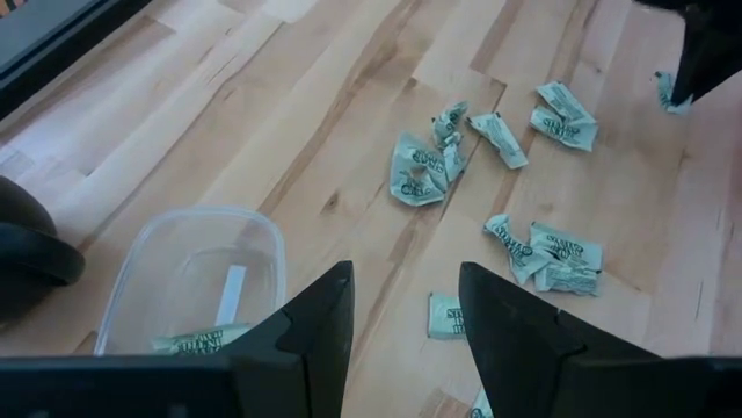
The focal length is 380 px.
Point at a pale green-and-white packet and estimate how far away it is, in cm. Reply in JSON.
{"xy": [488, 123], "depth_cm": 34.3}
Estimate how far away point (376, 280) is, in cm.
28.0
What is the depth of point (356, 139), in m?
0.330
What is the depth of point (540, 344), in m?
0.064
